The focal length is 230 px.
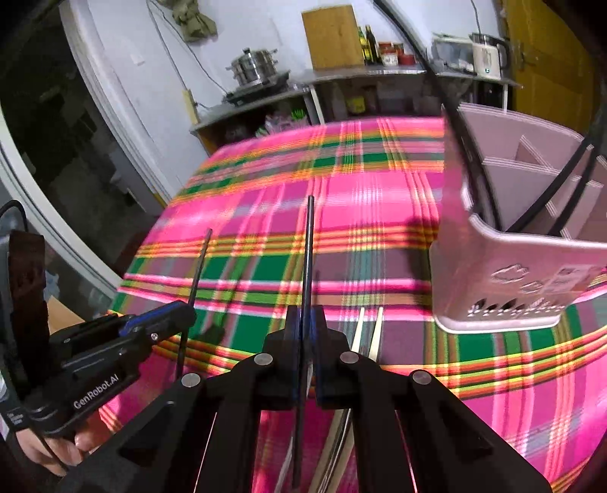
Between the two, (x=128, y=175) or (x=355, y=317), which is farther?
(x=128, y=175)

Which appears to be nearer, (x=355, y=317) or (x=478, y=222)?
(x=478, y=222)

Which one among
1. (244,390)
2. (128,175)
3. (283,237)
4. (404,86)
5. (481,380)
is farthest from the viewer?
(128,175)

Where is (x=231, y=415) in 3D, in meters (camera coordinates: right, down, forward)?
(-0.020, 0.045, 0.052)

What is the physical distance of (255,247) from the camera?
278mm

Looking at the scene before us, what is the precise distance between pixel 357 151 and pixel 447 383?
0.349m

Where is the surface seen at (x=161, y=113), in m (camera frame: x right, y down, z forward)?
(-0.753, -0.755, 0.910)

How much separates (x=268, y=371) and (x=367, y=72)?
119.5 centimetres

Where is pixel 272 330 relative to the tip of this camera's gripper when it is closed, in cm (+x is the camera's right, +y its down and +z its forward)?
(-2.8, 3.3, 7.5)

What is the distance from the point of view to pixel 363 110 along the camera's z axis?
1193 millimetres

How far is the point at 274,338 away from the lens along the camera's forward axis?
0.095m

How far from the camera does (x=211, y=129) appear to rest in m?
1.241

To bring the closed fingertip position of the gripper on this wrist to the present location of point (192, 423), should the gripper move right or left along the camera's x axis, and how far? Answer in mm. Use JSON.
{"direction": "left", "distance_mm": 34}

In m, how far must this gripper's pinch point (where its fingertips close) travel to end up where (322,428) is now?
0.094

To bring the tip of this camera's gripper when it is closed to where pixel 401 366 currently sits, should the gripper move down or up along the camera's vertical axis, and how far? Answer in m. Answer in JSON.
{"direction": "down", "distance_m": 0.048}

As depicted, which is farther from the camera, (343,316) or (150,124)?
(150,124)

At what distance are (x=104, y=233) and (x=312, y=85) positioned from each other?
3.012m

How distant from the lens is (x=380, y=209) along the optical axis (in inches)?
10.05

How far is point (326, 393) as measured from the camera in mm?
67

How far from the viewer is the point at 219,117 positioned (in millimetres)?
1071

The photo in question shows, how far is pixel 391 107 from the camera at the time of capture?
1134 mm

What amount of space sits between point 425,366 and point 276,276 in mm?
166

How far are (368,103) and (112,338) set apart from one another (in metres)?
1.530

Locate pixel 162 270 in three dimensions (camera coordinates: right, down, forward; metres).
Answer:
(-0.210, 0.024, 0.306)

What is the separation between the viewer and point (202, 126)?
1114mm

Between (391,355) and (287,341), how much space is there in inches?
4.32

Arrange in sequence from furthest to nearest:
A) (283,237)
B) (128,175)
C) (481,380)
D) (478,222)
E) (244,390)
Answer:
(128,175), (283,237), (481,380), (478,222), (244,390)
